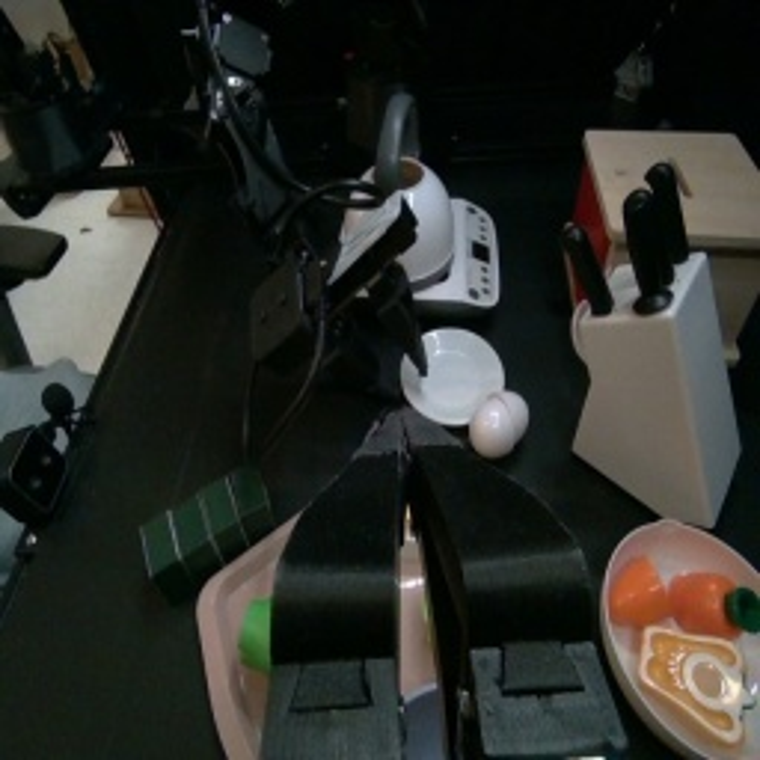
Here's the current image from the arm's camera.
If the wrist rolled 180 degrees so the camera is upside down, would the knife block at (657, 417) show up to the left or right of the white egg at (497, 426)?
left

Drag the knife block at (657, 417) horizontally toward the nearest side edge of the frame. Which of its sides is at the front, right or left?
right

